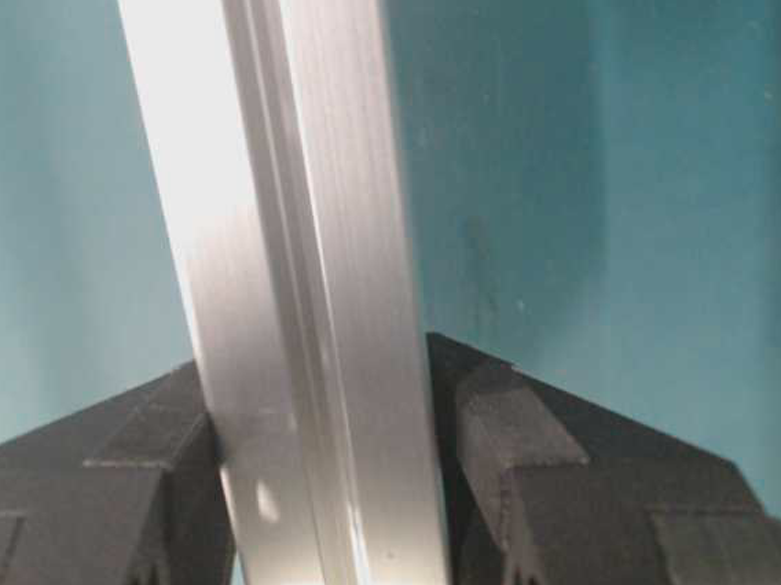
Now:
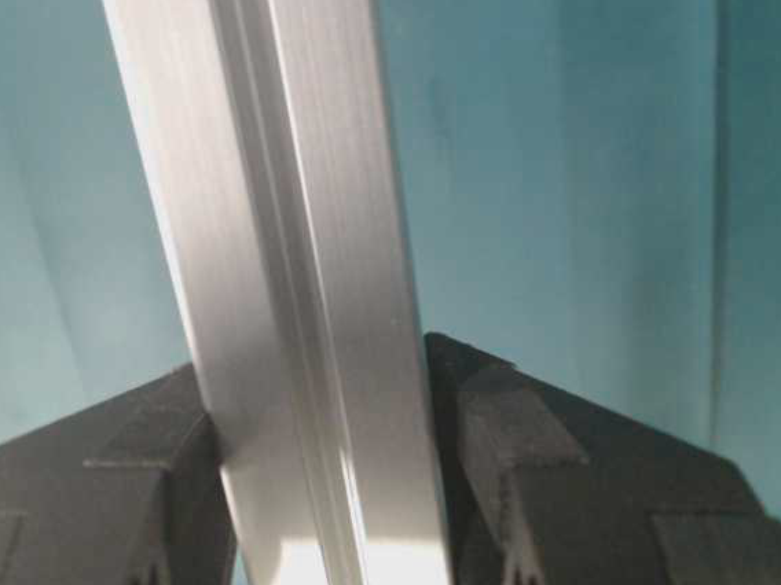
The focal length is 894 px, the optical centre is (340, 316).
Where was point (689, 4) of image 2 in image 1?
out of view
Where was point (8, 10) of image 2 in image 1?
out of view
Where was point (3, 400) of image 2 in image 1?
out of view
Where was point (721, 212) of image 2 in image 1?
out of view
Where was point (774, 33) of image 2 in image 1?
out of view
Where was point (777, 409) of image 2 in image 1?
out of view
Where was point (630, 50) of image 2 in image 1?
out of view
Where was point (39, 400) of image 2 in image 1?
out of view
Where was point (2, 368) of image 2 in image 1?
out of view
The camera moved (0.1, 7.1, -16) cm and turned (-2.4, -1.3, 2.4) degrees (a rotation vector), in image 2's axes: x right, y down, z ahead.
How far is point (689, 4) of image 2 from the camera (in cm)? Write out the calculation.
In image 1: out of view, so can't triangulate
Estimated depth ≈ 39.1 cm
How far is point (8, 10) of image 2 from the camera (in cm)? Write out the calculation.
In image 1: out of view, so can't triangulate
Estimated depth ≈ 40.3 cm
